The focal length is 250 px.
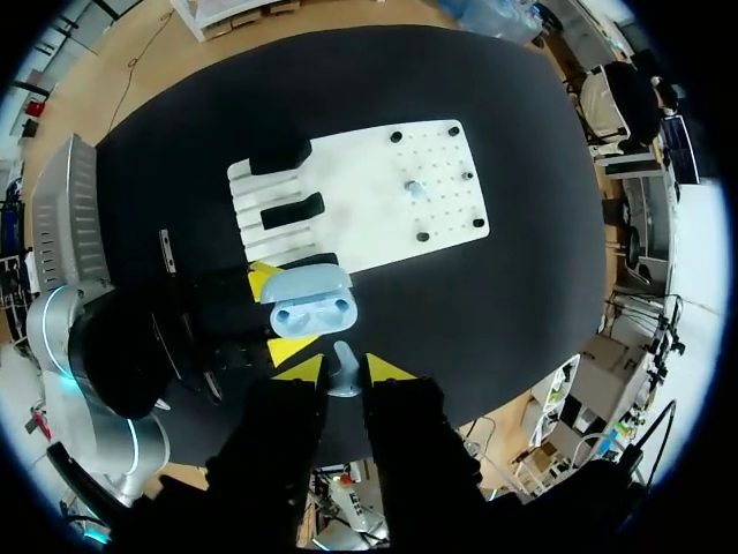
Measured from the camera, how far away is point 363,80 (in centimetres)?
24.1

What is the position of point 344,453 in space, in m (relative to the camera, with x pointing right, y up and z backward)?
(-0.017, -0.304, -0.320)

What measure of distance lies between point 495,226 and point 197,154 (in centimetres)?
40.0

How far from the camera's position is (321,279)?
0.422 ft

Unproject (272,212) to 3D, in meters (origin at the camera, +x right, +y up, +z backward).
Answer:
(-0.081, 0.056, -0.230)

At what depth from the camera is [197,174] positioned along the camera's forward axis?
0.782 feet

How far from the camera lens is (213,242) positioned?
0.254m

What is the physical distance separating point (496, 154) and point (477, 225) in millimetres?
119

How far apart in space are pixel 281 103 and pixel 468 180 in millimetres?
251

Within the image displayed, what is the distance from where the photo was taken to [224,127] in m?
0.233

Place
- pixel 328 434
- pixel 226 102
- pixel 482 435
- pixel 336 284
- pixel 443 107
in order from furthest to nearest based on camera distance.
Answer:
1. pixel 482 435
2. pixel 328 434
3. pixel 443 107
4. pixel 226 102
5. pixel 336 284

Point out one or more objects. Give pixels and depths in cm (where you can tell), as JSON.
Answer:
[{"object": "open case", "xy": [313, 302], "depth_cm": 13.1}, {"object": "small pale earbud", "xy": [343, 357]}]

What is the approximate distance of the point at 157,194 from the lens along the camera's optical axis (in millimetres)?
234

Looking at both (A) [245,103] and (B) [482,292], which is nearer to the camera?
(A) [245,103]

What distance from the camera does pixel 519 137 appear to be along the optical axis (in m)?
0.273

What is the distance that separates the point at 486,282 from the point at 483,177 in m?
0.143

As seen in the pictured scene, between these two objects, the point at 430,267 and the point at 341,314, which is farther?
the point at 430,267

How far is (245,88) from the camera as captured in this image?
227mm
